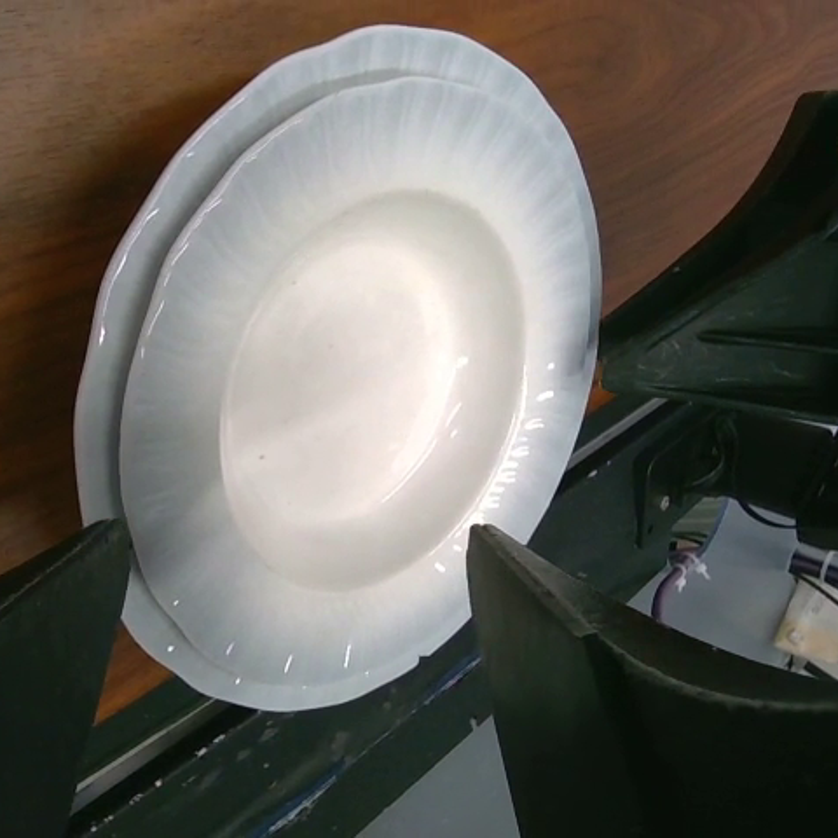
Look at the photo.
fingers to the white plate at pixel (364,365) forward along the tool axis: 8 cm
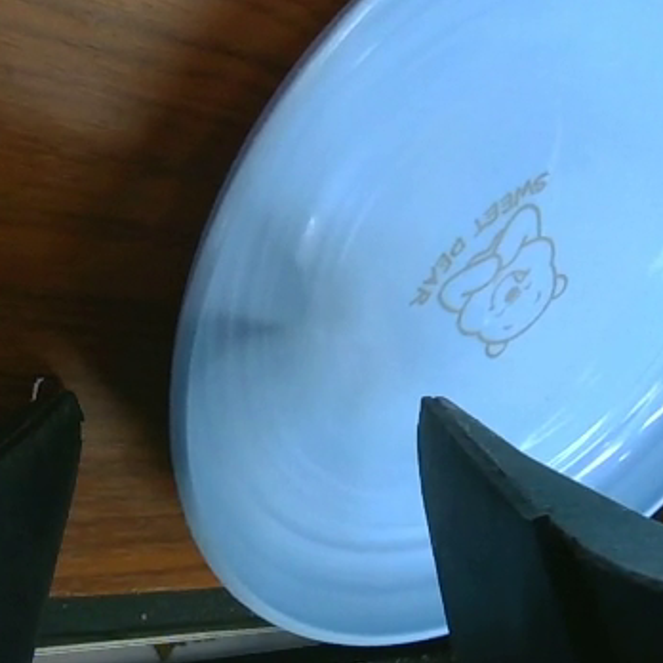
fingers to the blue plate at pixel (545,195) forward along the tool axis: 6 cm
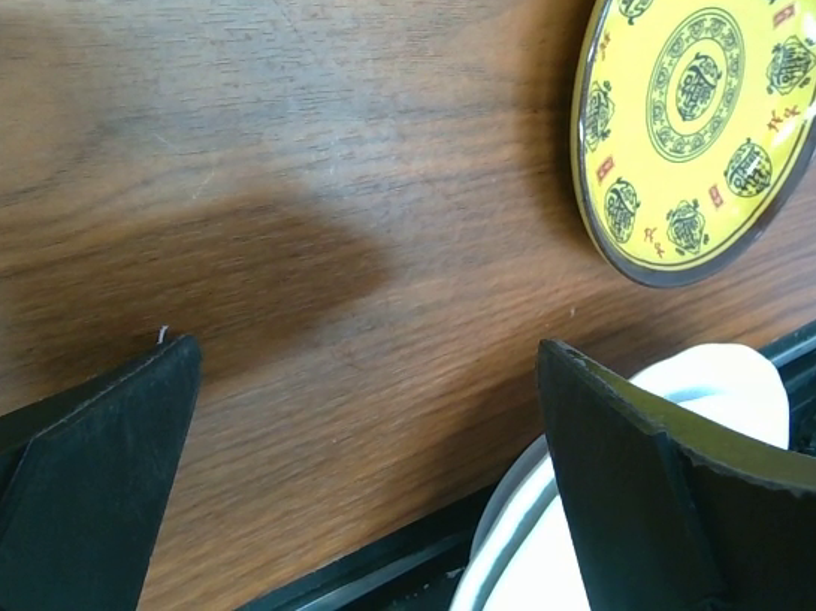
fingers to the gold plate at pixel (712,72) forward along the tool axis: 11 cm
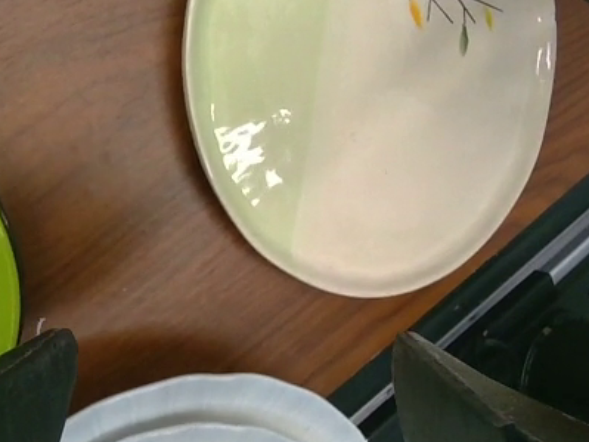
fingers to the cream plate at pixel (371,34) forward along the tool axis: 16 cm
